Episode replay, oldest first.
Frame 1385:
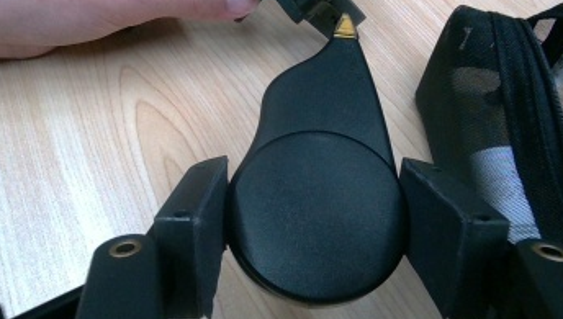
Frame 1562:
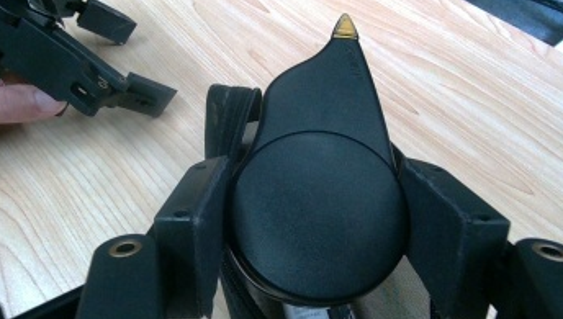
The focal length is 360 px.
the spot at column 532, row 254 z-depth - 6.6 centimetres.
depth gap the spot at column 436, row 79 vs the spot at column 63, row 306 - 25.1 centimetres.
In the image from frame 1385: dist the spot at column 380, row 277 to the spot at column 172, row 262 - 4.9 centimetres.
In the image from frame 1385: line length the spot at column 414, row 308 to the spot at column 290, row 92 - 10.7 centimetres.
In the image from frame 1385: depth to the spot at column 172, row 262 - 7.1 centimetres.
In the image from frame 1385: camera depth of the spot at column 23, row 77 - 19.3 centimetres.
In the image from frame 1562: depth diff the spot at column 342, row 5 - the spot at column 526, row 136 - 8.8 centimetres.
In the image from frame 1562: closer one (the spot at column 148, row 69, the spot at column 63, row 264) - The spot at column 63, row 264.
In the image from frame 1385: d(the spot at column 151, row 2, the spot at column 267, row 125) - 10.6 centimetres.
